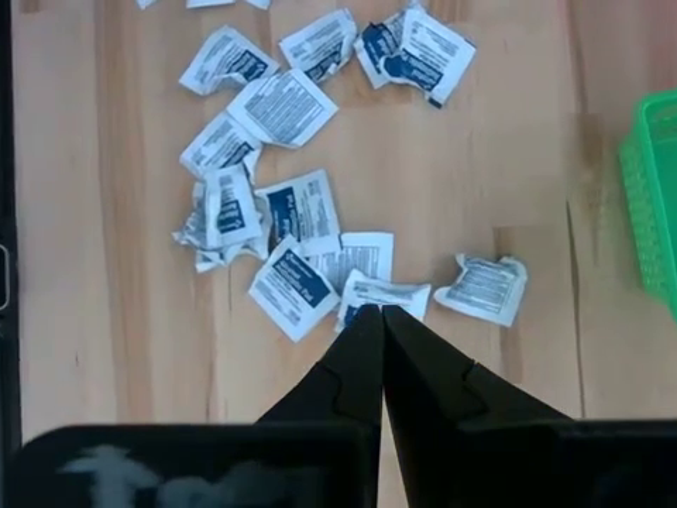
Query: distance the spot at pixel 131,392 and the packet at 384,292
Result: About 7.6 in
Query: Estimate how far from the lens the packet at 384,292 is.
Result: About 11.1 in
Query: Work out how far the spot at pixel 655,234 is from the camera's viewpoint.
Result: About 8.7 in
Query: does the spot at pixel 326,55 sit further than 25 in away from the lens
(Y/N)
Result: N
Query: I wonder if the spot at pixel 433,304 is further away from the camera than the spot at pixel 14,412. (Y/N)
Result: N
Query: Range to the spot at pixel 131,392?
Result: About 12.8 in
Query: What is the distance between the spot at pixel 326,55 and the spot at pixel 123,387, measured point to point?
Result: About 10.4 in
